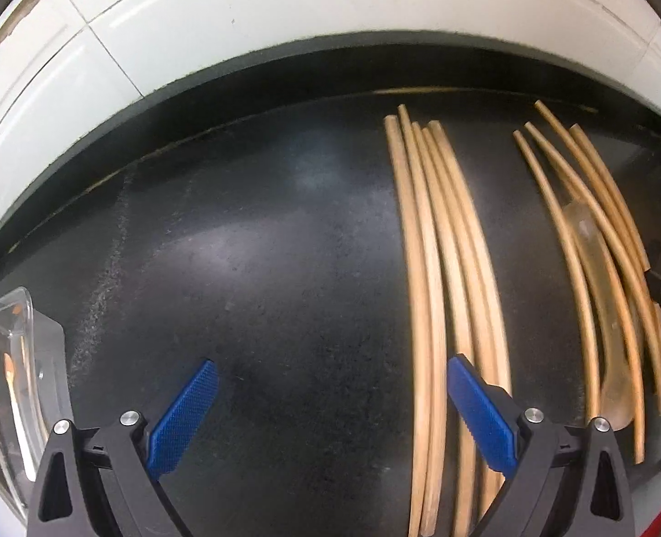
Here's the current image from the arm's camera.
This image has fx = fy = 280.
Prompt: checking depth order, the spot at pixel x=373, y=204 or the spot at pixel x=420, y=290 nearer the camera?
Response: The spot at pixel x=420, y=290

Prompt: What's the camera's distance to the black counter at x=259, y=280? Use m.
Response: Approx. 0.156 m

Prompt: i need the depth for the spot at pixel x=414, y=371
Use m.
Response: Approx. 0.133 m

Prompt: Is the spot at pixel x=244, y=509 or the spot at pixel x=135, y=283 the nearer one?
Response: The spot at pixel x=244, y=509

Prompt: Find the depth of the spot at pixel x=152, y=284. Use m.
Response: Approx. 0.163 m

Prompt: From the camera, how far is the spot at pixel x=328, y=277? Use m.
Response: Approx. 0.152 m

